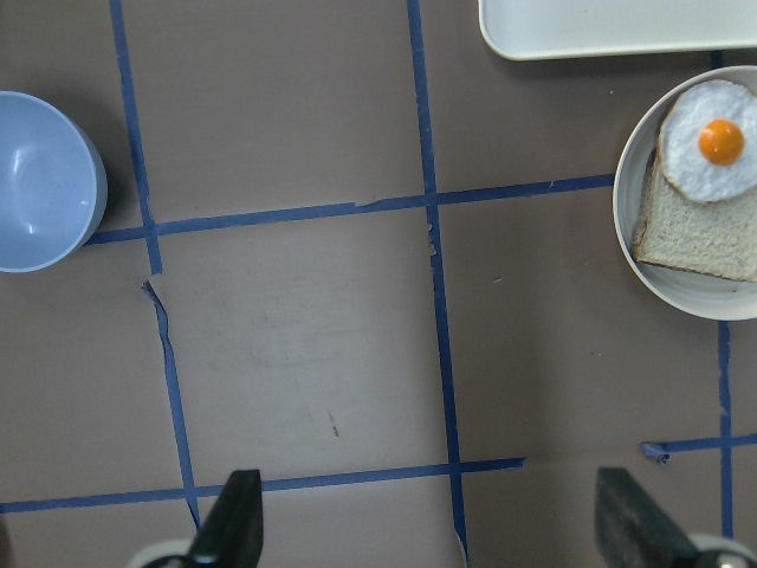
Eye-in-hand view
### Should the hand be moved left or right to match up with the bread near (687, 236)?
Looks like right.

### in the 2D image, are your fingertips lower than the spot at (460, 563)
No.

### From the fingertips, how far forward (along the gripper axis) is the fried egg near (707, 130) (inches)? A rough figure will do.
Approx. 11 in.

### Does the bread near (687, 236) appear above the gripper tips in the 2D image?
Yes.

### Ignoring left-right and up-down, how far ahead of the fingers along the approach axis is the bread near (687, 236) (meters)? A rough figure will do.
That'd be 0.29 m.

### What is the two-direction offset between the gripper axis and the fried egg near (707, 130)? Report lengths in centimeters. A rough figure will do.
Go 24 cm right and 15 cm up.

